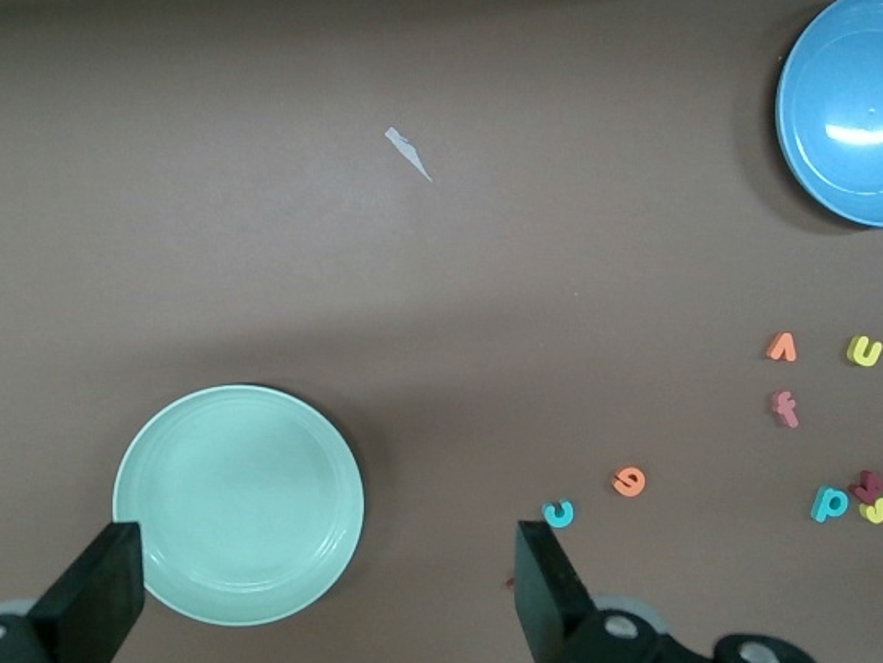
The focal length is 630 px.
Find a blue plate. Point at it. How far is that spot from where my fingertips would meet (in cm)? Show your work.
Where the fingertips would meet: at (331, 535), depth ≈ 16.4 cm
Blue plate: at (831, 105), depth ≈ 52.5 cm
Forward = object depth - fingertip depth = 52.5 - 16.4 = 36.1 cm
Right of the fingertips ≈ 39.7 cm
Down from the fingertips ≈ -22.2 cm
Straight-line distance = √(forward² + right² + down²) = √(36.1² + 39.7² + (-22.2)²) = 58.1 cm
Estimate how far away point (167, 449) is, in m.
0.51
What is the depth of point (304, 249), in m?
0.52
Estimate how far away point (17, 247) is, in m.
0.50
